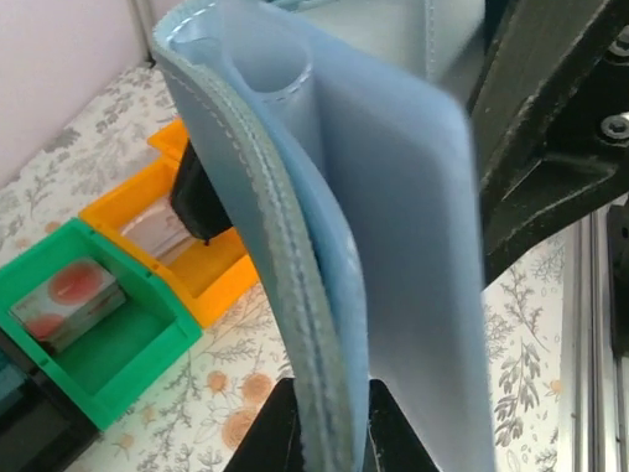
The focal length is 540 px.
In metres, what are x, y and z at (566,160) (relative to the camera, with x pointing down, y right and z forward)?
(-0.018, 0.059, 0.123)

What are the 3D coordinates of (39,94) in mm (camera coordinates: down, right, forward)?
(-195, -380, 734)

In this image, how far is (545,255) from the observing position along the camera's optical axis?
1.951 ft

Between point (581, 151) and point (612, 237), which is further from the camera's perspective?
point (612, 237)

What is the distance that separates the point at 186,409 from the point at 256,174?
0.471 m

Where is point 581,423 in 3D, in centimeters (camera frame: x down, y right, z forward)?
(16.5, 23.6, 47.3)

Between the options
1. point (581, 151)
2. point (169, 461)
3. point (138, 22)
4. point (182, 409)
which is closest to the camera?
point (581, 151)

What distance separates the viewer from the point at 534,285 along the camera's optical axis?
56.9 centimetres

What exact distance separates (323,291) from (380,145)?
0.020 meters

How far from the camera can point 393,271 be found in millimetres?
82

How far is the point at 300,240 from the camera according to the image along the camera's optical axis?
0.071 m

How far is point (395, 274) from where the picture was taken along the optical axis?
0.268 feet

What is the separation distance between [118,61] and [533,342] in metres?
0.749

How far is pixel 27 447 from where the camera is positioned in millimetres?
486

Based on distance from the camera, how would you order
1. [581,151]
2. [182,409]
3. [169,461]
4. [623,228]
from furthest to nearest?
[623,228]
[182,409]
[169,461]
[581,151]

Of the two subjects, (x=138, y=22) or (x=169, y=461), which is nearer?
(x=169, y=461)

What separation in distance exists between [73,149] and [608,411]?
0.719 meters

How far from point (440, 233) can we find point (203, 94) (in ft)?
0.135

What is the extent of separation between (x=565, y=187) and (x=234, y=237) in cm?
52.5

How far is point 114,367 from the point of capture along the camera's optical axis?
0.530 meters

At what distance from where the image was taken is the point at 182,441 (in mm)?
481

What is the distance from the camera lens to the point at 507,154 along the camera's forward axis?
0.091 m
